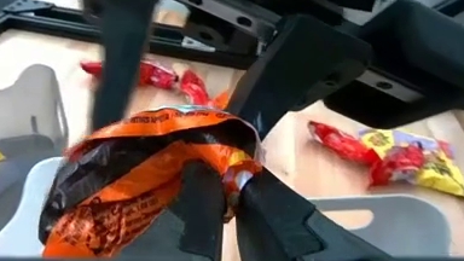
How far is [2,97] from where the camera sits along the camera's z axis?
36.0 cm

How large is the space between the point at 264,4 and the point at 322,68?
36 millimetres

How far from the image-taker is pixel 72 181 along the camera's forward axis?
0.11 m

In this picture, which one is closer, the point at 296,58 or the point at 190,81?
the point at 296,58

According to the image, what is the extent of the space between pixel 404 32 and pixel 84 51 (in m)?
0.51

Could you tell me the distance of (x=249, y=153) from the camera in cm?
10.3

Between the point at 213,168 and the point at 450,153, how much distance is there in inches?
18.29

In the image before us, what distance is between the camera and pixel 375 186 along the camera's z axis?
0.42 m

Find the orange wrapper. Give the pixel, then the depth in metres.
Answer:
[233,167], 0.097 metres

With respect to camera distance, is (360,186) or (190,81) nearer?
(360,186)

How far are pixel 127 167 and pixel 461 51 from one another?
0.11 m

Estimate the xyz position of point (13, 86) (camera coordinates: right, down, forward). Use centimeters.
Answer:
(-21.2, -4.3, 35.9)

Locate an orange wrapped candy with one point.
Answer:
(146,176)

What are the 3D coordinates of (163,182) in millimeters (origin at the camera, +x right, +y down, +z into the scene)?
(-19, 14, 107)

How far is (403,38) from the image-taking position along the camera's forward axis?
0.13 metres

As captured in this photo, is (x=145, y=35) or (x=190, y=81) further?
(x=190, y=81)

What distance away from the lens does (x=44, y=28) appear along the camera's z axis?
0.58 meters

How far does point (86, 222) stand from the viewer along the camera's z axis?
109 mm

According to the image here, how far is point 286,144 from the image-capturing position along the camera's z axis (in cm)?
45.6
